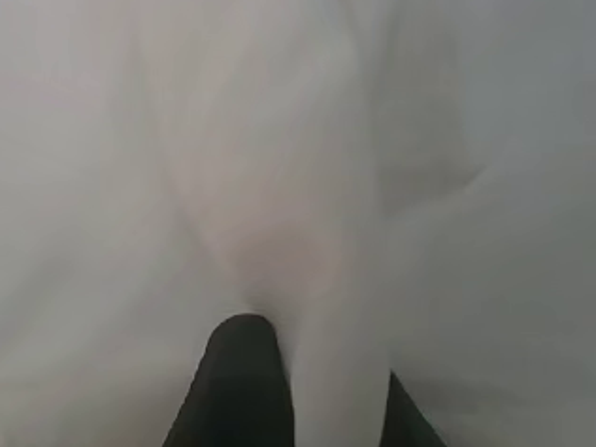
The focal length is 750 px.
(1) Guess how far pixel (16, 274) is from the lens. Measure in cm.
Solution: Close to 9.5 cm.
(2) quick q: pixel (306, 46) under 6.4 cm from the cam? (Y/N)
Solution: N
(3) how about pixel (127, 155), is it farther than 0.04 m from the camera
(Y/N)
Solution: Y
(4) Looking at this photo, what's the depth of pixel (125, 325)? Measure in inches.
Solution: Around 3.6 in.
